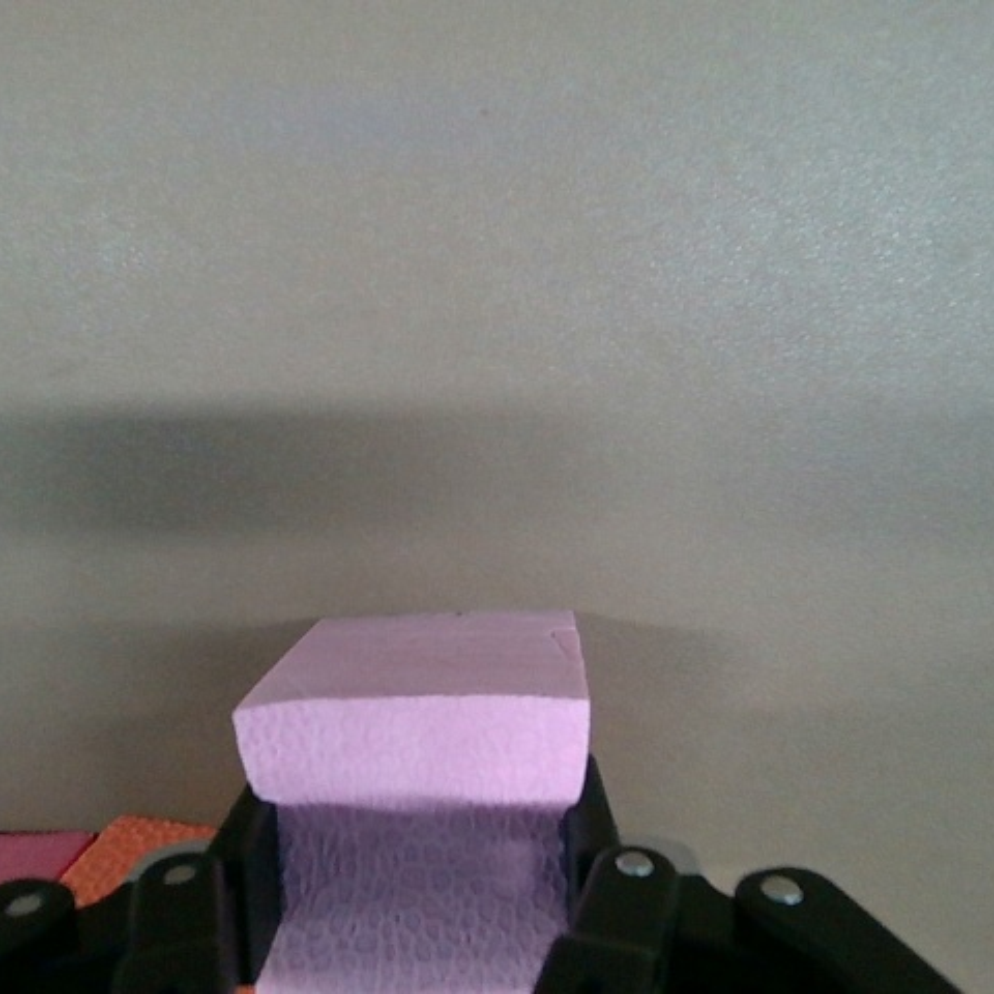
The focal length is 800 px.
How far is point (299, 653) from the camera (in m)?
0.162
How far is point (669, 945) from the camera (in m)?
0.098
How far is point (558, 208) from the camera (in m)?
0.174
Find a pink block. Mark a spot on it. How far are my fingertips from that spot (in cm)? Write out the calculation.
Where the fingertips would meet: at (427, 792), depth: about 16.4 cm
Pink block: at (415, 713), depth: about 13.5 cm
Ahead = object depth - fingertip depth = 13.5 - 16.4 = -2.9 cm
Right of the fingertips: about 0.0 cm
Down from the fingertips: about -2.4 cm
Distance = sqrt(ahead^2 + right^2 + down^2) = sqrt((-2.9)^2 + 0.0^2 + (-2.4)^2) = 3.8 cm
